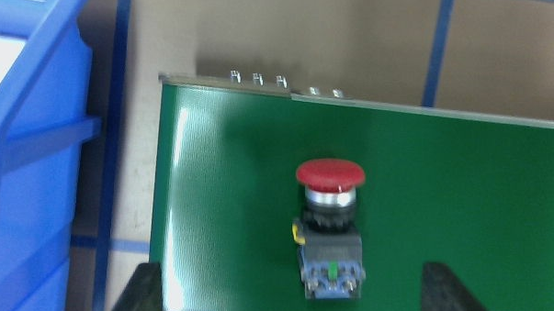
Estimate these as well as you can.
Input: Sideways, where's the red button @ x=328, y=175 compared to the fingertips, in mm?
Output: About 27 mm right, I think.
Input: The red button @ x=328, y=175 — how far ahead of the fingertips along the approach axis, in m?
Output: 0.100 m in the pointing direction.
